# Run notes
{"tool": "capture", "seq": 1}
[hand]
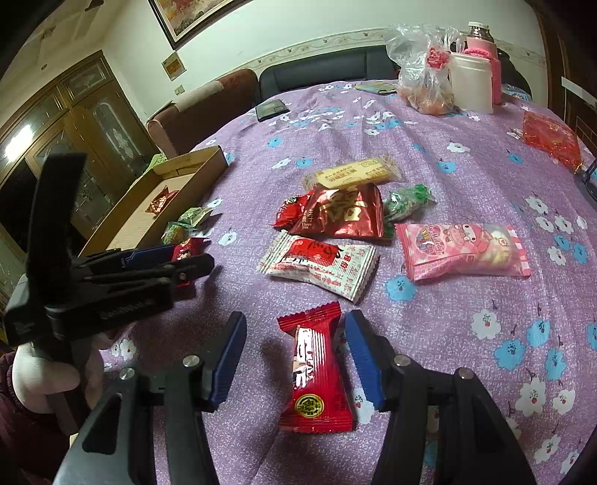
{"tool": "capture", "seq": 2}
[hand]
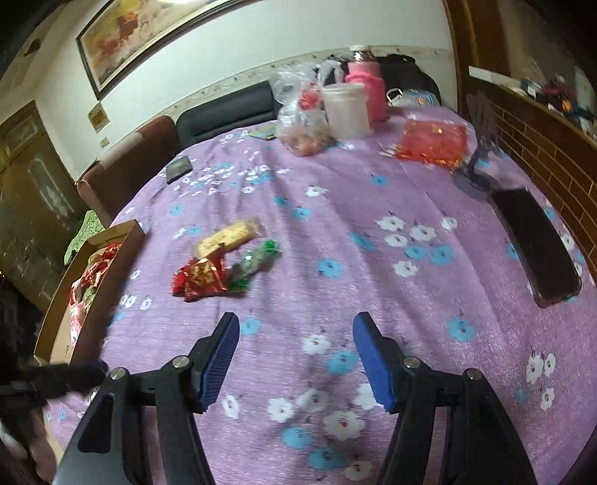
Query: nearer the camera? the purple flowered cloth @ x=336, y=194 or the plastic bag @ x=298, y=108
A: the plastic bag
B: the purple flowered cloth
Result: B
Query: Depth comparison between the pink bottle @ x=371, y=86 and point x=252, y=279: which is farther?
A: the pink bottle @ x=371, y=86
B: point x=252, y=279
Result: A
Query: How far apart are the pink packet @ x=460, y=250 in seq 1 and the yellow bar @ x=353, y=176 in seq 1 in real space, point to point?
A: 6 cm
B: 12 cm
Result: B
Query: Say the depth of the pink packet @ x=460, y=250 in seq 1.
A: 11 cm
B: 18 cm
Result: A
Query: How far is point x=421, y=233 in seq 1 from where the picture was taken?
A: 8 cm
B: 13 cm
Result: B
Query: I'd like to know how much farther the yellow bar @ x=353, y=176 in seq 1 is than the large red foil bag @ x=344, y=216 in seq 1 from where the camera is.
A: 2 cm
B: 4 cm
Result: B
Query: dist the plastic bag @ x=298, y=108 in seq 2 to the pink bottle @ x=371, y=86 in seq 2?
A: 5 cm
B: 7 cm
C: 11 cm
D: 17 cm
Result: D
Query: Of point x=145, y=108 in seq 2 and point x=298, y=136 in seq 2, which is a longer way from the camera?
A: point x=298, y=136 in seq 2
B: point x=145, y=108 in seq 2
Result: B
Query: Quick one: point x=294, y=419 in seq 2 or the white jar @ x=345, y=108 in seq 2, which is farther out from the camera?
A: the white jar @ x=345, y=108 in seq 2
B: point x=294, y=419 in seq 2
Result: A
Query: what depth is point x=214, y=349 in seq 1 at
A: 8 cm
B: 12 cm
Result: A
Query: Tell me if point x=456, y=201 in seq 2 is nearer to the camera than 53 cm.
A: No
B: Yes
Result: B
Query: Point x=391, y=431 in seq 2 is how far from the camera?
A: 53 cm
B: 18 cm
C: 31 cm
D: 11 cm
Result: D
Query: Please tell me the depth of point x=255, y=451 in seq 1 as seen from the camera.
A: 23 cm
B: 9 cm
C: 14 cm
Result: B
